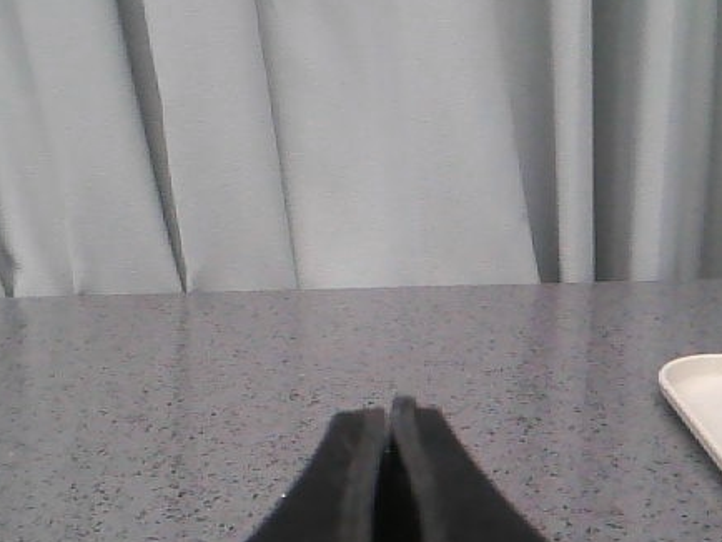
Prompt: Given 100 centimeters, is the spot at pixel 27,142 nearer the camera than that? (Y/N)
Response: Y.

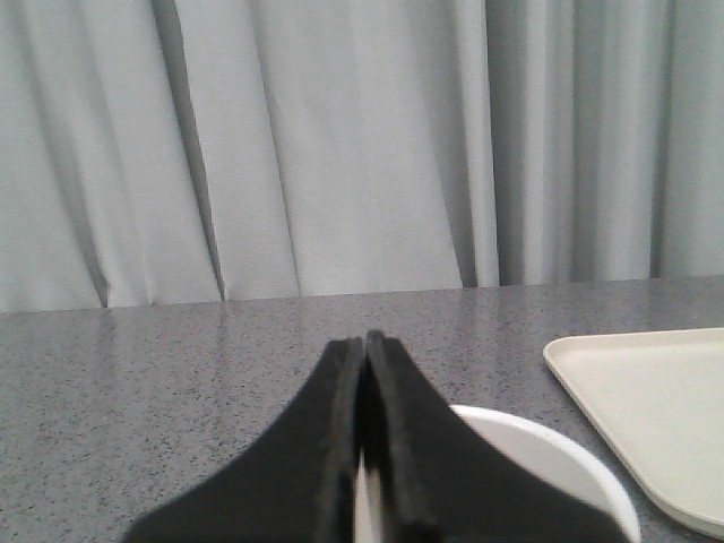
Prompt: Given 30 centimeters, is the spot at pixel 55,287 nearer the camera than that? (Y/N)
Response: N.

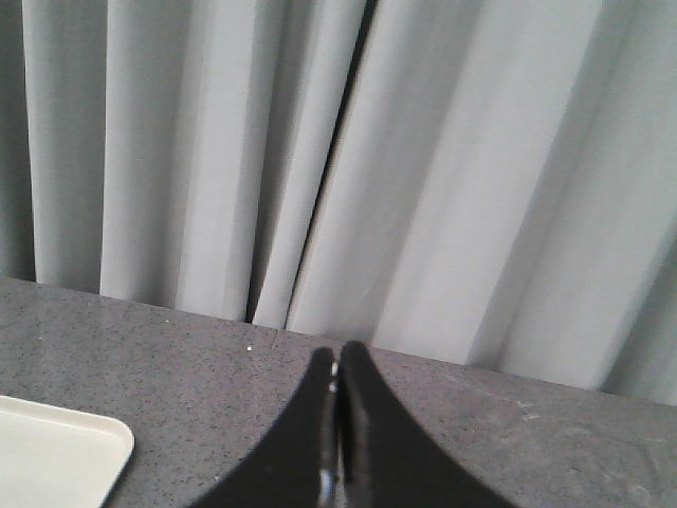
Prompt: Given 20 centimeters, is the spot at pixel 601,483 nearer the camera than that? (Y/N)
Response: N.

